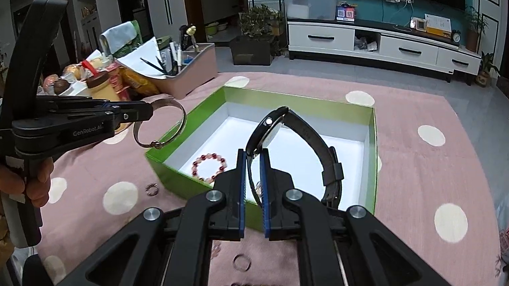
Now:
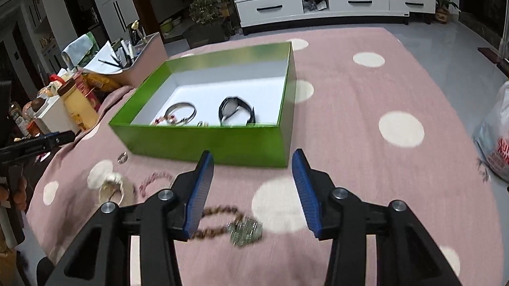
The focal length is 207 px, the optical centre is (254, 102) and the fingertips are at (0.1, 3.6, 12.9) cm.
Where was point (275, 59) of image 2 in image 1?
[351, 121]
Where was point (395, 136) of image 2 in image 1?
[444, 229]
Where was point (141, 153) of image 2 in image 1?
[176, 193]
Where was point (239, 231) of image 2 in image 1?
out of view
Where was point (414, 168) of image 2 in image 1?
[452, 262]
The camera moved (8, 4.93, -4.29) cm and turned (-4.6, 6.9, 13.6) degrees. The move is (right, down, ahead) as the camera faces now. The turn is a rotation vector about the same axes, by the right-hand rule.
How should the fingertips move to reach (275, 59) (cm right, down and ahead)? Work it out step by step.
In image 1: (351, 121)
Lens distortion: too large to triangulate
Estimated depth ≈ 36.9 cm
Right of the camera ≈ 3.9 cm
Down from the camera ≈ -7.8 cm
From the fingertips = (right, down, depth) - fingertips = (3.9, -7.8, 36.9) - (0.1, 3.6, 12.9) = (3.8, -11.4, 24.0) cm
Between the fingers? no
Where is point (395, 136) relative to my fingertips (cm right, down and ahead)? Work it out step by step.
In image 1: (444, 229)
Lens distortion: too large to triangulate
Estimated depth ≈ 22.5 cm
Right of the camera ≈ 18.6 cm
Down from the camera ≈ 4.5 cm
From the fingertips = (right, down, depth) - fingertips = (18.6, 4.5, 22.5) - (0.1, 3.6, 12.9) = (18.5, 0.9, 9.6) cm
Between the fingers? no
